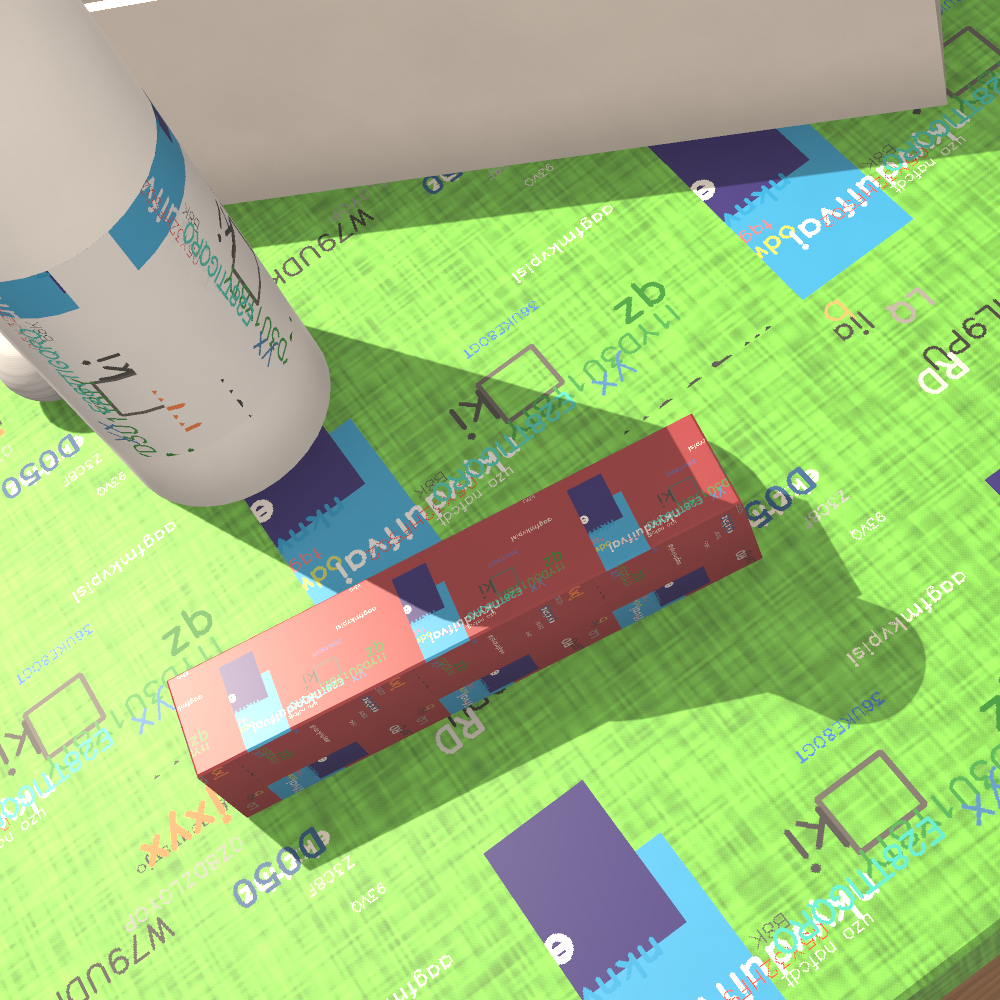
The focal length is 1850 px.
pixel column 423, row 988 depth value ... 598 millimeters
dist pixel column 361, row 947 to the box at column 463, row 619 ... 114 millimeters
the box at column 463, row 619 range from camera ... 607 millimeters
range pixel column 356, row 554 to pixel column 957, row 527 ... 216 millimeters
